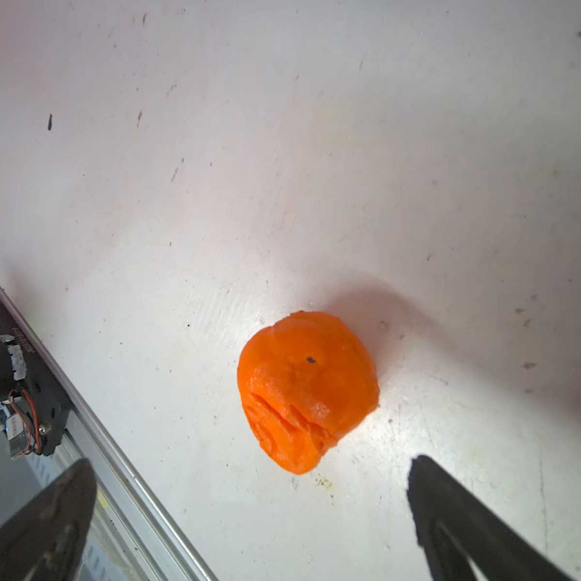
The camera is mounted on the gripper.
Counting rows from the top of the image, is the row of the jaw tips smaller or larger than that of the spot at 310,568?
Smaller
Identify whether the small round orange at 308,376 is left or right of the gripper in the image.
Right
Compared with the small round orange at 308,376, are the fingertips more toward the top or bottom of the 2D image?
Bottom
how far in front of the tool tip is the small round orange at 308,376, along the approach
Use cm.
Around 3.7cm
